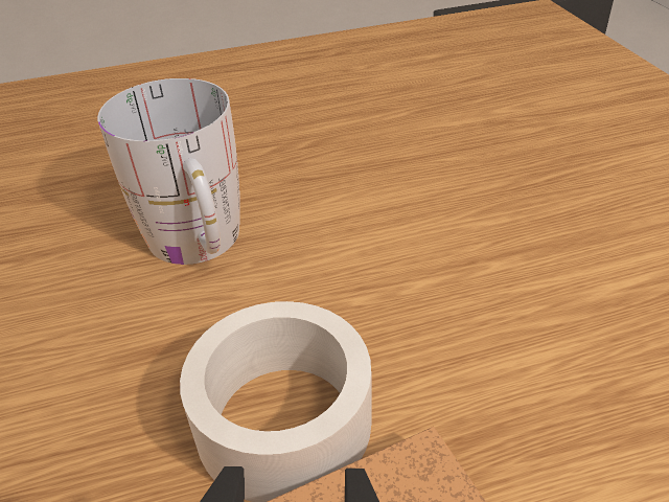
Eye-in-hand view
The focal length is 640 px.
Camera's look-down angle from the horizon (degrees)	41 degrees
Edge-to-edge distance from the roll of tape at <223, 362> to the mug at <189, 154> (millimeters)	71 millimeters
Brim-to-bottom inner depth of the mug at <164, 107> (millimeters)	104 millimeters
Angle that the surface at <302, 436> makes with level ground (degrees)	0 degrees
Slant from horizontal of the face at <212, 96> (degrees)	90 degrees
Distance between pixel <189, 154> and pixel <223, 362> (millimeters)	138 millimeters
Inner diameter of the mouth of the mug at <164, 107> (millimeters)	86 millimeters
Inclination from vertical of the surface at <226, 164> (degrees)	2 degrees
